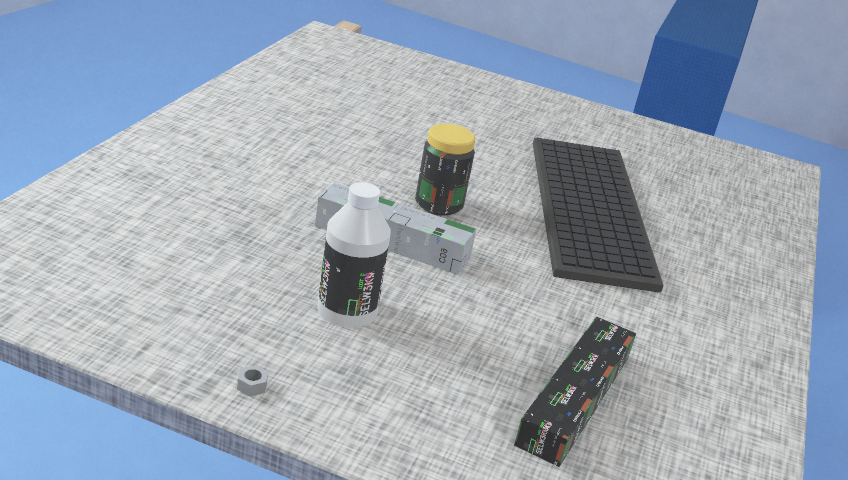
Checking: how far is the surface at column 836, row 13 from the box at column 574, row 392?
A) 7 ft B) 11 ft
B
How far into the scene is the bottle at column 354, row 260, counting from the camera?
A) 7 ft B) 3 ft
B
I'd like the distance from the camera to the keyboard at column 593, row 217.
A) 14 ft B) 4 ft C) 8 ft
B
